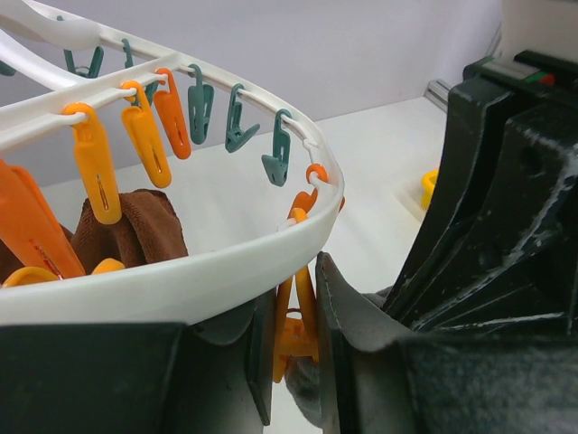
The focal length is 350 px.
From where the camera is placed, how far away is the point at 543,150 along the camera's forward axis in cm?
8.7

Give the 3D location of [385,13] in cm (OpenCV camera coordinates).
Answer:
(17.7, -39.5, 67.5)

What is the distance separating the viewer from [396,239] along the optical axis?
600 millimetres

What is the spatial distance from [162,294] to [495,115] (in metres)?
0.106

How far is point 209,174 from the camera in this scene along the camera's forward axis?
0.683m

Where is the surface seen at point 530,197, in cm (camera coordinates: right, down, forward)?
(6.3, -0.5, 9.4)

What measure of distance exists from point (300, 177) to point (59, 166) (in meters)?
0.433

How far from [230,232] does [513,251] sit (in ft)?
1.717

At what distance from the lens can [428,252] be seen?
13.7 centimetres

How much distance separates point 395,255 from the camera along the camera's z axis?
0.579 metres

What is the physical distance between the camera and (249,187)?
2.188 feet

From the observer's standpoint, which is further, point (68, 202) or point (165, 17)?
point (68, 202)

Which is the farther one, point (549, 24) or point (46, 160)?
point (46, 160)

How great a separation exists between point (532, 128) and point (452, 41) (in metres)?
0.866

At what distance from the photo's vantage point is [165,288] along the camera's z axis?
8.1 cm

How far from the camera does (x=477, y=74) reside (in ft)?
0.385

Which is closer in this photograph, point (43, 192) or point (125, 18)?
point (125, 18)
